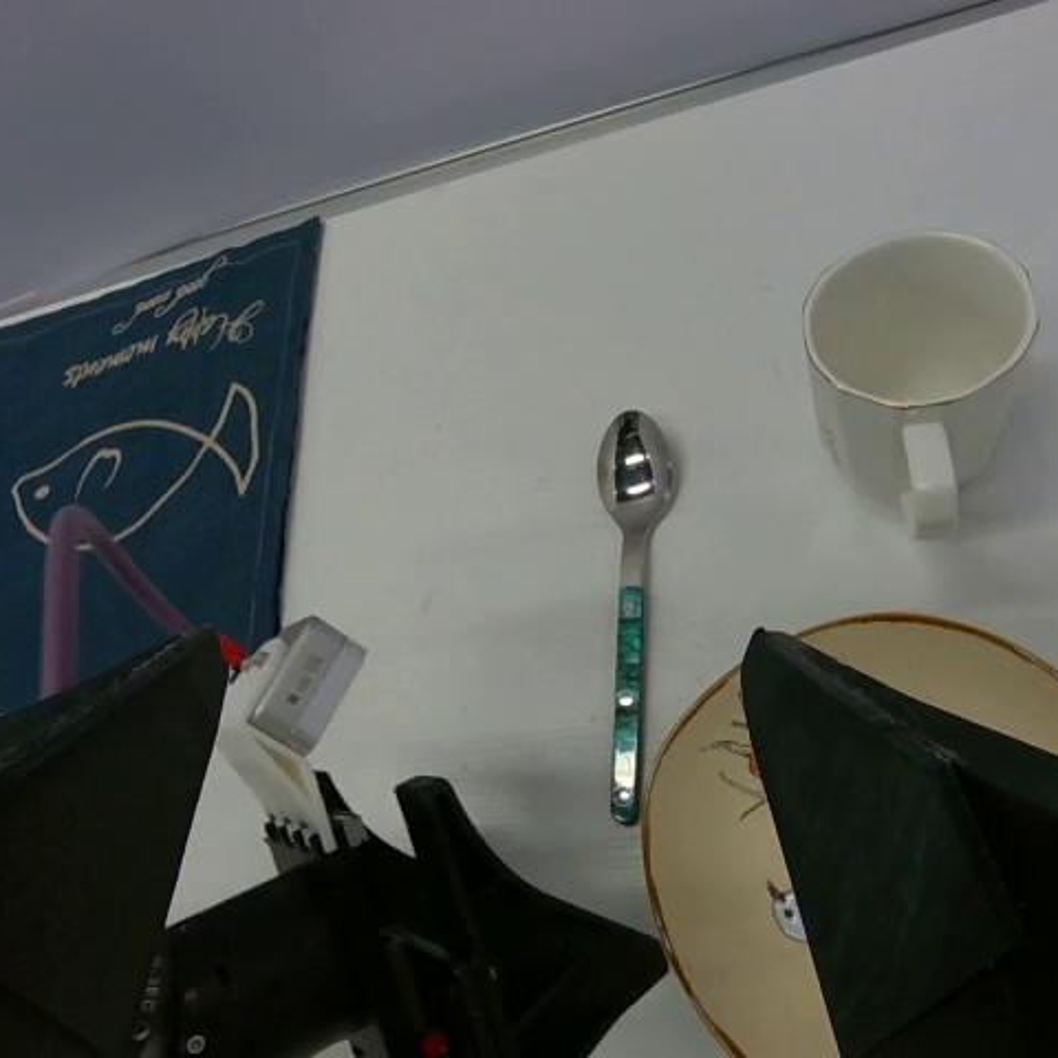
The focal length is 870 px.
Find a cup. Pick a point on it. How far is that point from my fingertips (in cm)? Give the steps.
Where the fingertips would meet: pixel (477, 647), depth: about 14.9 cm
Cup: pixel (915, 353), depth: about 38.4 cm
Forward = object depth - fingertip depth = 38.4 - 14.9 = 23.5 cm
Right of the fingertips: about 19.5 cm
Down from the fingertips: about -9.8 cm
Straight-line distance = sqrt(forward^2 + right^2 + down^2) = sqrt(23.5^2 + 19.5^2 + (-9.8)^2) = 32.1 cm
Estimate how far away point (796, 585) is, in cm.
42.1
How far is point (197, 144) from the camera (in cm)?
66.1
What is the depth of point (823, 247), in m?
0.50
